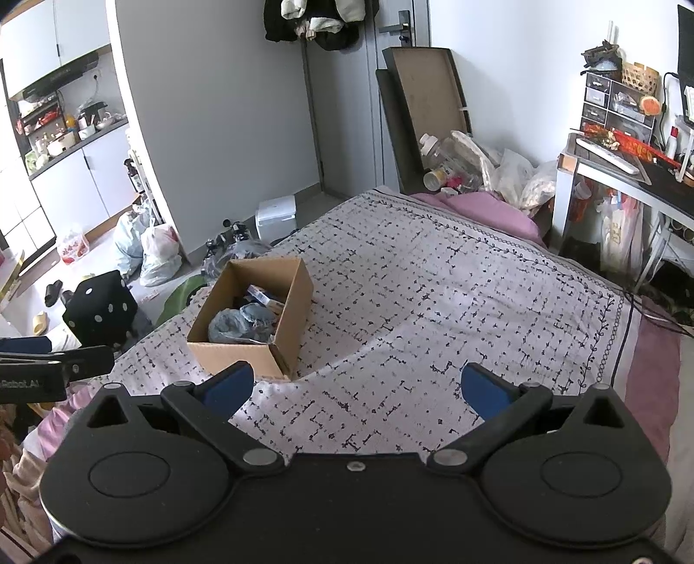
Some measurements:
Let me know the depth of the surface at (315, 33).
42.4 in.
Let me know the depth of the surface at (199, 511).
1.5 in.
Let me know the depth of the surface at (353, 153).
63.4 in.
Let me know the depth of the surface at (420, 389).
17.4 in.
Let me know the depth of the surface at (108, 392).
2.7 in.
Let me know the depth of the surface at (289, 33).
45.8 in.
